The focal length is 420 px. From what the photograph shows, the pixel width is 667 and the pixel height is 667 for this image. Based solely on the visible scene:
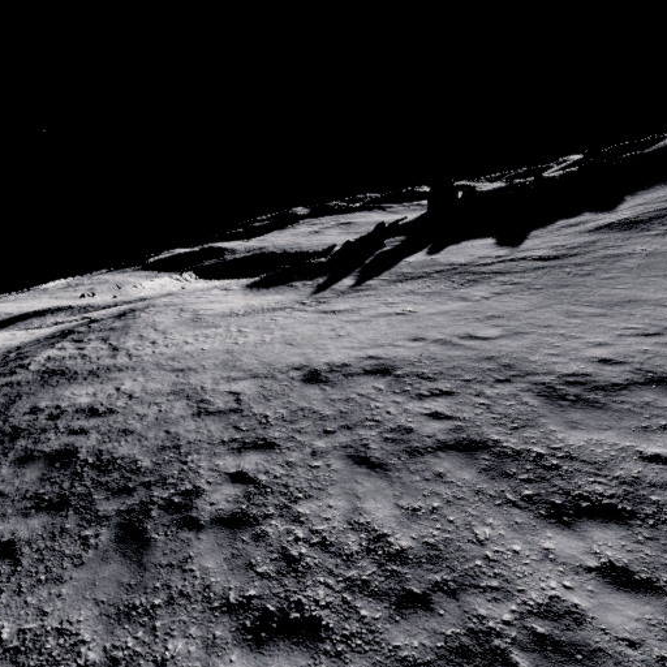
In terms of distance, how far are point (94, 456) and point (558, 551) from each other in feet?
30.3

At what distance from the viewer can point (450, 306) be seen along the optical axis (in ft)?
54.5

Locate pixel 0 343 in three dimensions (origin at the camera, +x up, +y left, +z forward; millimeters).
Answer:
(-800, 25985, 31495)

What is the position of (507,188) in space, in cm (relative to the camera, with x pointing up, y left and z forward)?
(1474, -1765, 4361)

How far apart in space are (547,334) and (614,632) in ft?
28.3

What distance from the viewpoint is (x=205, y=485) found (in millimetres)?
7651

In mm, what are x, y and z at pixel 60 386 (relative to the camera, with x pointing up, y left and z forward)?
(-1925, 9879, 14645)

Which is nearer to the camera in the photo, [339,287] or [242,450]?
[242,450]

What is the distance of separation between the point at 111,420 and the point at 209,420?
315cm

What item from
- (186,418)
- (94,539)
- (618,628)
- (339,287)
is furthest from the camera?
(339,287)

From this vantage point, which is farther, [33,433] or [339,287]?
[339,287]

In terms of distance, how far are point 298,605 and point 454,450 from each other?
368 cm

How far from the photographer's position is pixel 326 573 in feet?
17.8

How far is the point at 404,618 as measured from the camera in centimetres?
471

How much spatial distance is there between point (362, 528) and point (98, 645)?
144 inches

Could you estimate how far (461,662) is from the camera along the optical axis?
4192 mm

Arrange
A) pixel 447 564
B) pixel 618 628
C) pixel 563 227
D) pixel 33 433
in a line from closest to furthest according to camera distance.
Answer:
pixel 618 628
pixel 447 564
pixel 33 433
pixel 563 227

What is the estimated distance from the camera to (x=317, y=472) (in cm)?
752

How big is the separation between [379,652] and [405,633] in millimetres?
344

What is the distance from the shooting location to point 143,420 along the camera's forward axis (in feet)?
35.3

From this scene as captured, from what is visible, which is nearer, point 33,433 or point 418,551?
point 418,551

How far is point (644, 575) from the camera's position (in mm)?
4690

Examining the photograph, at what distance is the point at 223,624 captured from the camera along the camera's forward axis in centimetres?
499
